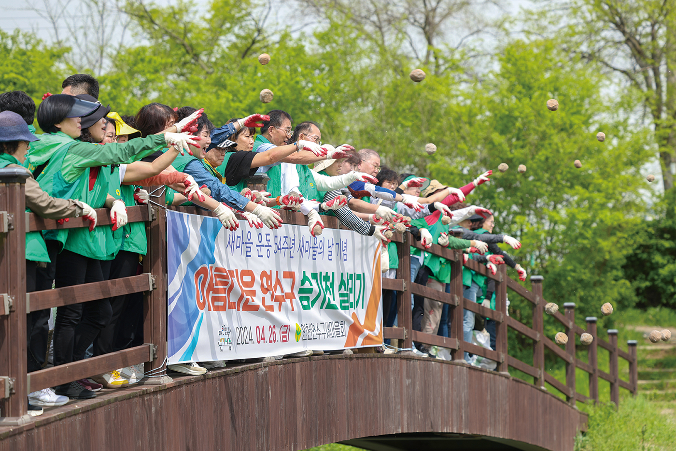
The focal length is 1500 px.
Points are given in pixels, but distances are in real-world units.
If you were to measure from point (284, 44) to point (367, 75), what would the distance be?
2.50m

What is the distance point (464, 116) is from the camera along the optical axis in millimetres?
34781

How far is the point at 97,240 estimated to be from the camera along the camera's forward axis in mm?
7508

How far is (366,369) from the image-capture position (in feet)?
43.8

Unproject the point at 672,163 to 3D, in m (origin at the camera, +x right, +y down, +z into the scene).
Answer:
(10.48, -1.93, 47.06)

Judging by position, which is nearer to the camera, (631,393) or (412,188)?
(412,188)

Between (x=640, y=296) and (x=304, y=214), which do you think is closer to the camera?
(x=304, y=214)

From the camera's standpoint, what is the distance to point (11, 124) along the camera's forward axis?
6762mm

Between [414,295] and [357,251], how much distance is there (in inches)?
116

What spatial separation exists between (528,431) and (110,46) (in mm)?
28297

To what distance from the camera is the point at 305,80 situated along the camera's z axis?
128 feet

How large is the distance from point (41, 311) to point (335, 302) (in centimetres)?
541

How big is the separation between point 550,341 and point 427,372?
20.4ft

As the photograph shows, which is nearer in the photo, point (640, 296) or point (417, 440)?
point (417, 440)

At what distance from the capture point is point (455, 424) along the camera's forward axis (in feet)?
54.2

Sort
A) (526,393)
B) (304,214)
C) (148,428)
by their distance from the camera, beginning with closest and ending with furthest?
(148,428) < (304,214) < (526,393)

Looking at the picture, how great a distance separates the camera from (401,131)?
37.7m

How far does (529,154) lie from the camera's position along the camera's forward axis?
3281 cm

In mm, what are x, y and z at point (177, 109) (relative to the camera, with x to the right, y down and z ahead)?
(-1128, -820, 10602)

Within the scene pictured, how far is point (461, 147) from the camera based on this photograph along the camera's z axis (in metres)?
33.8

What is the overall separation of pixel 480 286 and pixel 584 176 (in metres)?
15.4

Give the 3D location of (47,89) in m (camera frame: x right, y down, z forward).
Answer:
(-7.38, -3.44, 38.16)

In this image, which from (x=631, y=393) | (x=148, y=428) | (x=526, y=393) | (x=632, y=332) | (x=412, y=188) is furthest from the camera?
(x=632, y=332)
